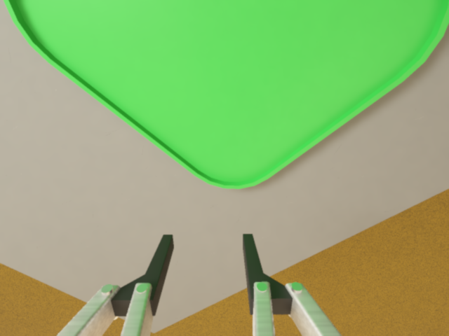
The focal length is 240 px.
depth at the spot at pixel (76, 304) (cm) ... 217.1
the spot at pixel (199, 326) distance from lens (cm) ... 214.1
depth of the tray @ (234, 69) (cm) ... 21.4
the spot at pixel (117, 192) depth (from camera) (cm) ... 32.0
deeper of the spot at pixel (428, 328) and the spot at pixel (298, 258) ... spot at pixel (428, 328)
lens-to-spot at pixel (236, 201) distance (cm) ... 30.5
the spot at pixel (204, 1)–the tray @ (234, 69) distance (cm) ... 5.6
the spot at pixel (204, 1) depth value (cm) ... 18.8
